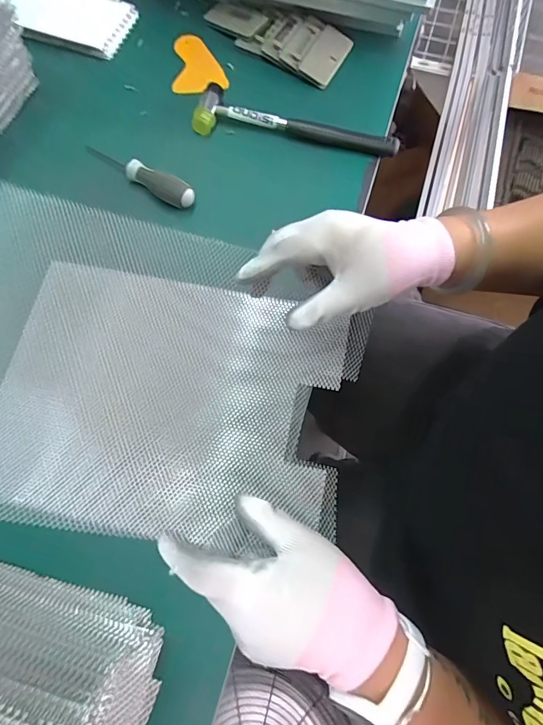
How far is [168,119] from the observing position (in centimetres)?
50.6

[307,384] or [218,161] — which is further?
[218,161]

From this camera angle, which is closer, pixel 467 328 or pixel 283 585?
pixel 283 585

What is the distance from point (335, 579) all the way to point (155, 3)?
2.418ft

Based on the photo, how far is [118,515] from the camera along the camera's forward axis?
36.7 centimetres

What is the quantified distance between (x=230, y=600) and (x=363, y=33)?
652 mm

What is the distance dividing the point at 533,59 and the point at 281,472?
169.3 cm

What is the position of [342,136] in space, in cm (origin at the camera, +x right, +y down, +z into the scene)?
(8.3, -26.6, 47.7)

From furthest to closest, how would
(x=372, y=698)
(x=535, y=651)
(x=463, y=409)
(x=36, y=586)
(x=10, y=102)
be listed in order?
(x=10, y=102) > (x=463, y=409) > (x=36, y=586) > (x=372, y=698) > (x=535, y=651)

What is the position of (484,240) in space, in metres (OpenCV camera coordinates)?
(0.178, -0.102, 0.339)

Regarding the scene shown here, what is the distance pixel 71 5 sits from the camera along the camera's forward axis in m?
0.554

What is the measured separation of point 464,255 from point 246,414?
9.48 inches

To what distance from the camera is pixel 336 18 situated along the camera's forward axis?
520 mm

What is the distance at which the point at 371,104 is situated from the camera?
1.890 feet

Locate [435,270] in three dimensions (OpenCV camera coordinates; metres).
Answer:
(0.133, -0.075, 0.329)

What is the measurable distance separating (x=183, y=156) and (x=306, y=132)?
165 mm

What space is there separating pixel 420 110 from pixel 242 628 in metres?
1.282

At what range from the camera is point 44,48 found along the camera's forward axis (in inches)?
20.82

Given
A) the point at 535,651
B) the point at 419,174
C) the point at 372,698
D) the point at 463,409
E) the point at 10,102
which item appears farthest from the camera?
the point at 419,174

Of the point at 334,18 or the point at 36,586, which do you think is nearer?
the point at 36,586

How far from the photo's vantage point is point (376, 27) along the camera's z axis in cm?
52.1

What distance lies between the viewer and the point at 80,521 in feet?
1.184

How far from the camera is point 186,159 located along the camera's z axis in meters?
0.535
